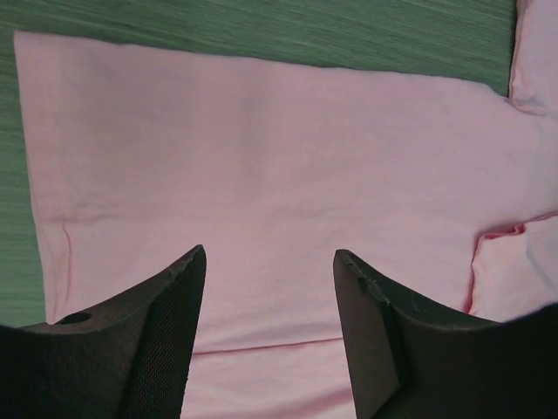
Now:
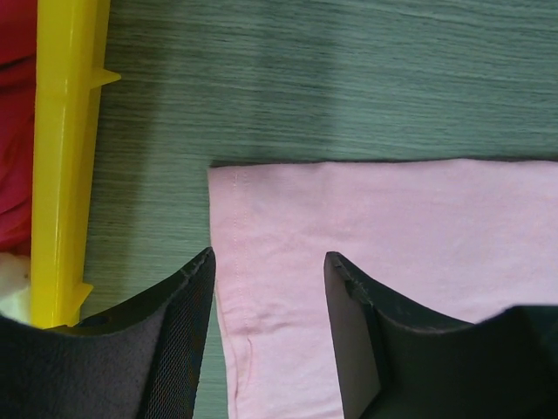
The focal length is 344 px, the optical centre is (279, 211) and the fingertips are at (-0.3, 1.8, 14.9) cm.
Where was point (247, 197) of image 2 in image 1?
[58, 69]
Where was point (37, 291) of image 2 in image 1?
out of view
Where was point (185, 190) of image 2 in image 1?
out of view
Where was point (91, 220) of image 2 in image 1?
out of view
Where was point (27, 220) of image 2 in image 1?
out of view
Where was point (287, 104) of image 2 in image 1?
out of view
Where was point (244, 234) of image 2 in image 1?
[57, 107]
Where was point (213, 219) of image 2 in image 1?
[22, 87]
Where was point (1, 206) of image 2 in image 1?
out of view
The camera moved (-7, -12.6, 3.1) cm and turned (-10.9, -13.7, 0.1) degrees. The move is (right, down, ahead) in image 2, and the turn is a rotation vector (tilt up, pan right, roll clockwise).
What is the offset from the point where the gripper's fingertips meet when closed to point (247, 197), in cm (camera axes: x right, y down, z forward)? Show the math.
Match in image 1: (58, 69)
Lens distortion: small
Without the rotation = (58, 69) rotated by (10.9, 13.7, -0.1) degrees = (145, 8)
Parallax in y = 8 - 197 = -189 px
Pixels from centre = 8 - 211 = -203 px
Depth = (focal length · move down - pixels from centre · move ahead) / parallax = (344 · (-12.6) - (-203) · 3.1) / (-189) = (-4334.4 - (-629.3)) / (-189) = -3705.1 / (-189) = 19.6 cm
Right of the camera = (x - centre x) · depth / focal length = (247 - 279) · 19.6 / 344 = -1.8 cm
Down from the camera = (y - centre y) · depth / focal length = (197 - 211) · 19.6 / 344 = -0.8 cm
From the fingertips = (right, down, depth) - fingertips = (-1.8, -0.8, 19.6) - (-0.3, 1.8, 14.9) = (-1.5, -2.6, 4.7) cm
Would the fingertips close on that exact spot? no
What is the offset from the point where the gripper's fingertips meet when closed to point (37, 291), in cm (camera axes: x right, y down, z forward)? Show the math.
Match in image 1: out of view, so can't triangulate
Estimated depth ≈ 13.8 cm
Right of the camera ≈ -9.9 cm
Down from the camera ≈ 3.3 cm
From the fingertips = (right, down, depth) - fingertips = (-9.9, 3.3, 13.8) - (-0.3, 1.8, 14.9) = (-9.6, 1.5, -1.1) cm
Would the fingertips close on that exact spot? no
